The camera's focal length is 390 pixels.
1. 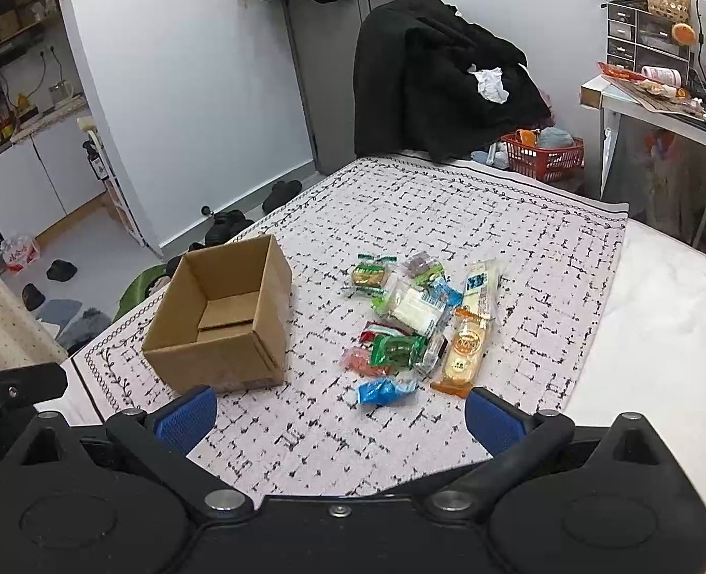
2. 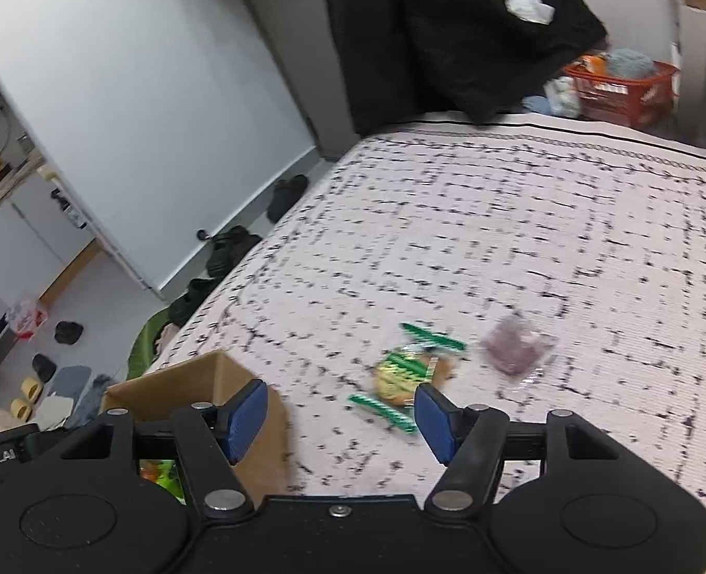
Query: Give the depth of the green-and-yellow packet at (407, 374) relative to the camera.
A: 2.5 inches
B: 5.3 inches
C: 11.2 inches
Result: C
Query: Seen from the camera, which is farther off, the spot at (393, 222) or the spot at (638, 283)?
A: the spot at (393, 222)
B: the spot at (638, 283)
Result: A
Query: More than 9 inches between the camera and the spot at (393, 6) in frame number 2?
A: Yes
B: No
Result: A
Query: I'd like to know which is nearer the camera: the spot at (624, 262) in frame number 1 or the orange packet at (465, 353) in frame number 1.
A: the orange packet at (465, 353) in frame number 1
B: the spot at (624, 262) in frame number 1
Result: A
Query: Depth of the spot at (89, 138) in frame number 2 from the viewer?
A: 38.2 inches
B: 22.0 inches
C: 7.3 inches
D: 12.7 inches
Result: A
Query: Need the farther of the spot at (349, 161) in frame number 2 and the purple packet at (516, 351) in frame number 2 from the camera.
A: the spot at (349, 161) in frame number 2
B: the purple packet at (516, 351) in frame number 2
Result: A
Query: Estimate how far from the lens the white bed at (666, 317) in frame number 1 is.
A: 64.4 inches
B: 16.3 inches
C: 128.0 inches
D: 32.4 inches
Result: B
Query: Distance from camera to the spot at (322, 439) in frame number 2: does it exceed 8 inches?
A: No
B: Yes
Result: B
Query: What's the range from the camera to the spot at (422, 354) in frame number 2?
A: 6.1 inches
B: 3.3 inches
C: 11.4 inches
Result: C
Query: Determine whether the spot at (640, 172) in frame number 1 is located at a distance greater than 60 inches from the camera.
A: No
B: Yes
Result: A
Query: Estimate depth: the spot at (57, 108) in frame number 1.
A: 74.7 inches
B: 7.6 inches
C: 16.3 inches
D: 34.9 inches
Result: A
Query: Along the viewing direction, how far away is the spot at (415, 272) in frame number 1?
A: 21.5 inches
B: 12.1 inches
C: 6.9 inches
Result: A
